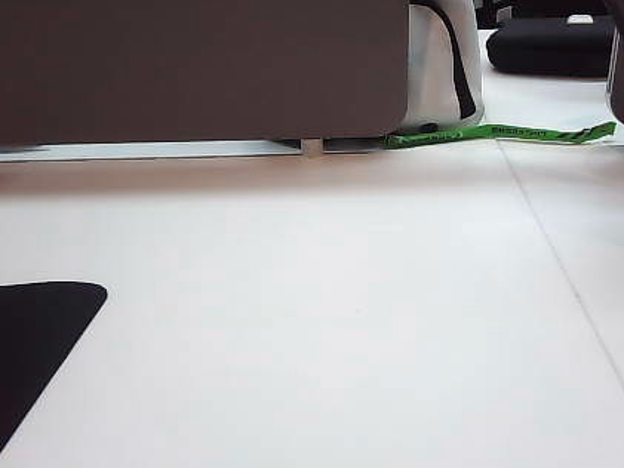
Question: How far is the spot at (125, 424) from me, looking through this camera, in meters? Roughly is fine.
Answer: 0.35 meters from the camera.

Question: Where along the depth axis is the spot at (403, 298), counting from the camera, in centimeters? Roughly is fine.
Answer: I'd say 45 centimeters.

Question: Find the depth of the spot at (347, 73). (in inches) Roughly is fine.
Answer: The spot at (347, 73) sits about 26 inches away.

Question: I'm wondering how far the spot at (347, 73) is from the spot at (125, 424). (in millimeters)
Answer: That's roughly 428 millimeters.

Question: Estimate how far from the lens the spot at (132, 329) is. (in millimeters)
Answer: Somewhere near 433 millimeters.

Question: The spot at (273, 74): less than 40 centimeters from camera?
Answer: No

